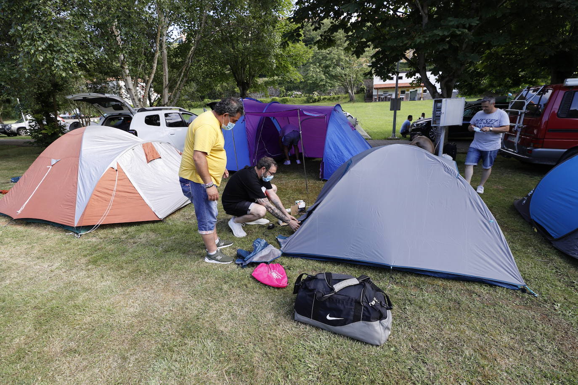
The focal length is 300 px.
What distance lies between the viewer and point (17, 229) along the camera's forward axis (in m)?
4.64

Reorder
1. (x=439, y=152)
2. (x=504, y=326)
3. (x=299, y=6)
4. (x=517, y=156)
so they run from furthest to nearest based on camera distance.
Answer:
(x=299, y=6)
(x=517, y=156)
(x=439, y=152)
(x=504, y=326)

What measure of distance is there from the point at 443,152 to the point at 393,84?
42643 millimetres

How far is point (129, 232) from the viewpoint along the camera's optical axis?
455 centimetres

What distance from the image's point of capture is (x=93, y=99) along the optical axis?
9.87 meters

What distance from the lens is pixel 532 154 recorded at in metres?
6.25

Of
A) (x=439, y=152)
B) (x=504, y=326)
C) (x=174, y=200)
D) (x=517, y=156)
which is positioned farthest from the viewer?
(x=517, y=156)

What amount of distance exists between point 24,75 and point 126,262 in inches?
306

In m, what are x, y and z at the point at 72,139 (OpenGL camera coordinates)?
(-3.56, 0.87, -4.88)

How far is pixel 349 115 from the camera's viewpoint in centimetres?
1502

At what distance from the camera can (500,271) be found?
301 cm

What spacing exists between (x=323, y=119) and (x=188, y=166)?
5590 millimetres

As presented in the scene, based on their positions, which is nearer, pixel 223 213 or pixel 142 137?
pixel 223 213

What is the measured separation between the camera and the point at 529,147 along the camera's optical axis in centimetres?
629

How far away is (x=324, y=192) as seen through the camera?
425 centimetres

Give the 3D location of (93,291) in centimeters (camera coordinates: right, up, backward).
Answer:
(-207, -105, -315)

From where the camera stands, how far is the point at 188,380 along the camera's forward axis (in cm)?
216

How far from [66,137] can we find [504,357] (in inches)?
253

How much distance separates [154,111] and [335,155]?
6.05 metres

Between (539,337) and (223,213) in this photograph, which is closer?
(539,337)

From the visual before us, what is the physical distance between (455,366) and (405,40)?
21.6 feet

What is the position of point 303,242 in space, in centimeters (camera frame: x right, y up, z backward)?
(18, -61, -359)

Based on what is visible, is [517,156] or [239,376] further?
[517,156]
